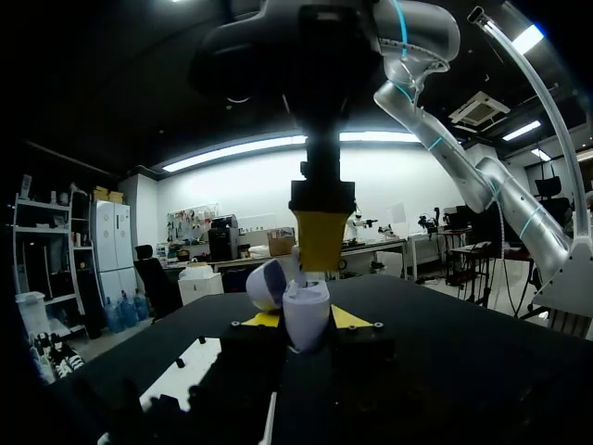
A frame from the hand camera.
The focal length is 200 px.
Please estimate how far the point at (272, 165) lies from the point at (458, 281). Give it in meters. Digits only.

3.43

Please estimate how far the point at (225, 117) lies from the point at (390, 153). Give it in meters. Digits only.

3.08

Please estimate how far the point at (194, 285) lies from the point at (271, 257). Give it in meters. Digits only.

1.03

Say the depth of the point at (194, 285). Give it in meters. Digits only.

1.87

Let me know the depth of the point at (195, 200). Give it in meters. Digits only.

3.12

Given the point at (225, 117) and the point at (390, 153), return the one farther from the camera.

point at (390, 153)

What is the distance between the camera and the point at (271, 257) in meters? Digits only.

2.46

